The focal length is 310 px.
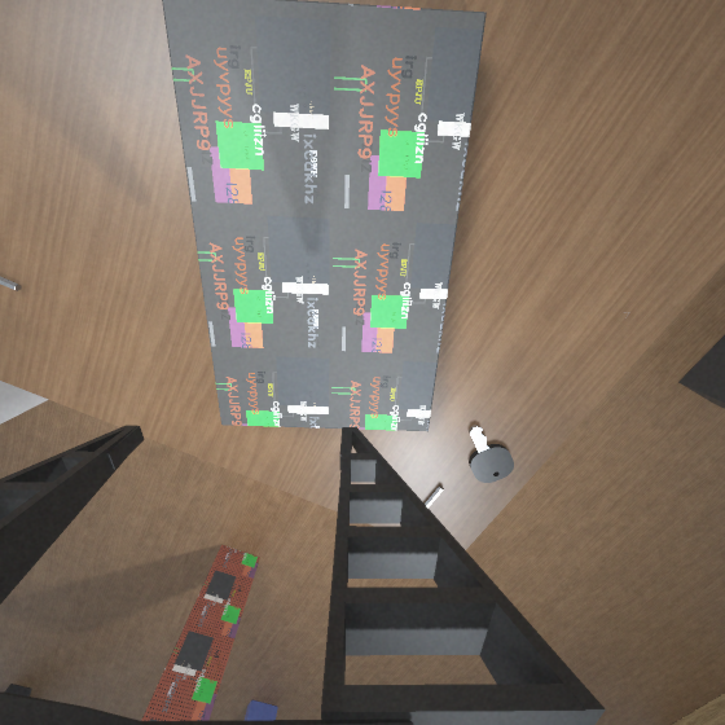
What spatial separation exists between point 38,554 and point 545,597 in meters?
2.144

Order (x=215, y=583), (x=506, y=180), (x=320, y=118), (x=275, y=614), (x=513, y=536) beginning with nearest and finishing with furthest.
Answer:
(x=320, y=118)
(x=506, y=180)
(x=215, y=583)
(x=513, y=536)
(x=275, y=614)

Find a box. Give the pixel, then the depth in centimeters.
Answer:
[324,200], 13.5 centimeters

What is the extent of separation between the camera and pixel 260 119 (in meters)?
0.125

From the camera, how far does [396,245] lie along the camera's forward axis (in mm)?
142

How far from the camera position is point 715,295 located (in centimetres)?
103.7

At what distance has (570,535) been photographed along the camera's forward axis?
4.681ft

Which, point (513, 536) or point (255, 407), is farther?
point (513, 536)

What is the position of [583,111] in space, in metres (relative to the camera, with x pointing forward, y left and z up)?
(0.142, -0.100, 0.114)

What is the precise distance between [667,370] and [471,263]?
56.27 inches

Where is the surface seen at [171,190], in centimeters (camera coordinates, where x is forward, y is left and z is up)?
(15.2, 9.3, 8.3)

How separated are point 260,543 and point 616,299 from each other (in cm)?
163.9

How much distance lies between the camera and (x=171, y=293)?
170 millimetres

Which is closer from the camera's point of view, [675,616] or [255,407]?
[255,407]

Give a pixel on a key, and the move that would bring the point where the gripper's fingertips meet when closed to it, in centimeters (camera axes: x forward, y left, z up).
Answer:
[488,458], offset (10.1, -12.4, -4.0)

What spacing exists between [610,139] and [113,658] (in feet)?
9.200

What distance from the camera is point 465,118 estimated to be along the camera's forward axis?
125 mm

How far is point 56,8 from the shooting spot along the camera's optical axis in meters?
0.128

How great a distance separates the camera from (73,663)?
5.756 ft
